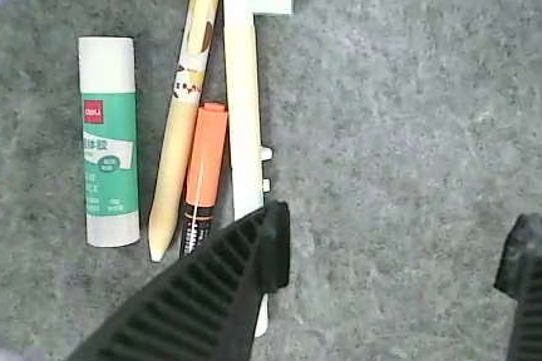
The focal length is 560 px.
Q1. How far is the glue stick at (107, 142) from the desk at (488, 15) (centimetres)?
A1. 15.9

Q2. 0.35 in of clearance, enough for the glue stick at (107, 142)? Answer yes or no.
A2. No

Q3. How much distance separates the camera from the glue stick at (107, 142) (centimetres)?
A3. 21.7

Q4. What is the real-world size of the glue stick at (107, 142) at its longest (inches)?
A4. 3.2

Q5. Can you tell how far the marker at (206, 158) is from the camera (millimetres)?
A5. 224

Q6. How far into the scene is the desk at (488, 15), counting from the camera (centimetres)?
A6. 23.0

